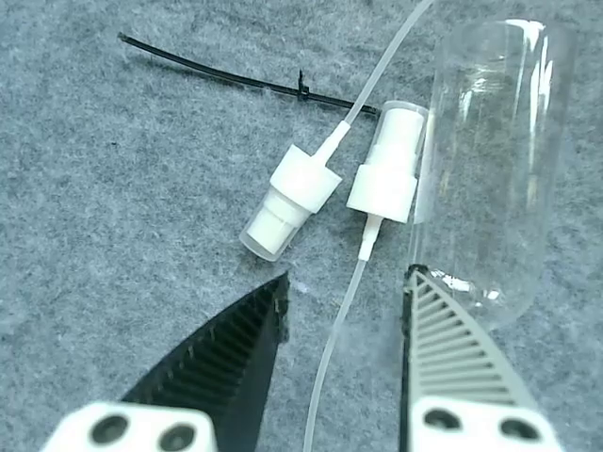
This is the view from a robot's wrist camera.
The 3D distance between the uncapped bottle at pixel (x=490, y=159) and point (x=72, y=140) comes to 7 inches.
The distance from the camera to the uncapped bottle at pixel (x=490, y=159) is 6 inches.
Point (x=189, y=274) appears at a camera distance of 7 inches.
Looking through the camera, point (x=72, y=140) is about 7 inches away.
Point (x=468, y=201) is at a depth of 6 inches.
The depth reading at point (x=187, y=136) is 7 inches.
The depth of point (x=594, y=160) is 6 inches.
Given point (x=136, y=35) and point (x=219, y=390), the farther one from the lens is point (x=136, y=35).
